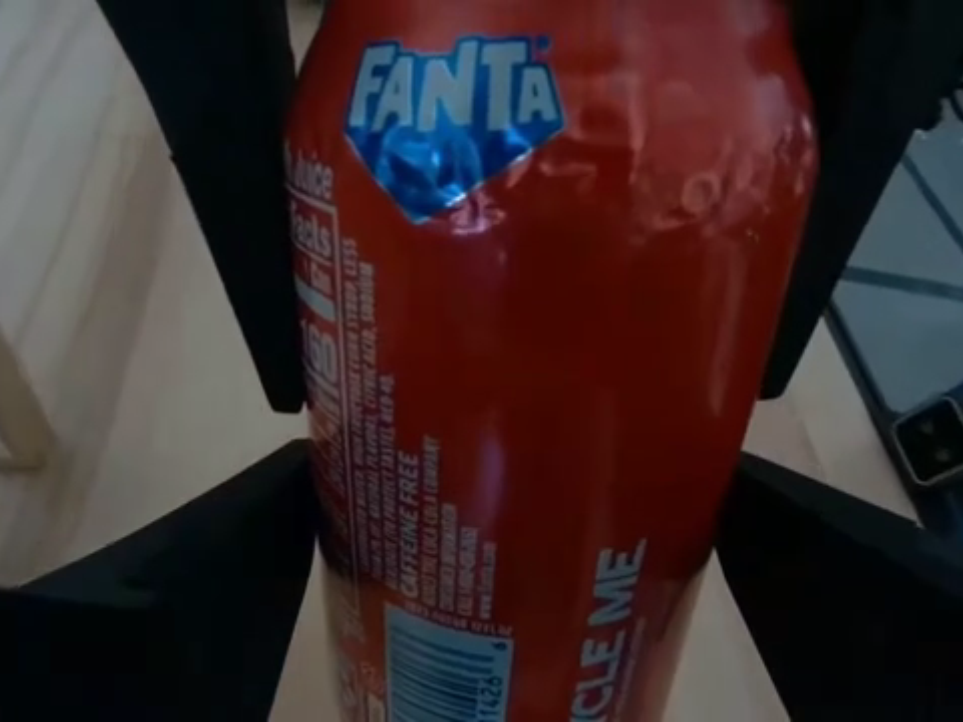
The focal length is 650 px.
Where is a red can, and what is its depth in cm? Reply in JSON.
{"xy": [550, 151], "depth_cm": 6.2}
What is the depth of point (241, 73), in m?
0.073
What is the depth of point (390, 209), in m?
0.065
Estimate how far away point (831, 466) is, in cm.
39.7
